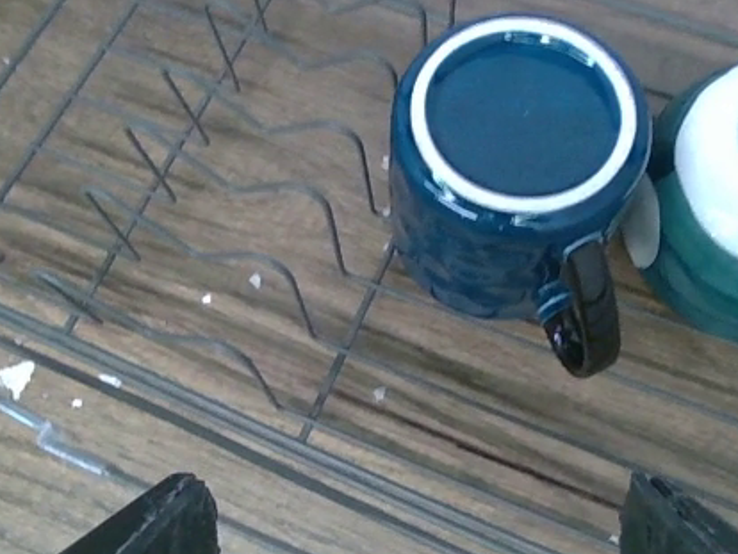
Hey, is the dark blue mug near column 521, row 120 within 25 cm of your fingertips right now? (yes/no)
Yes.

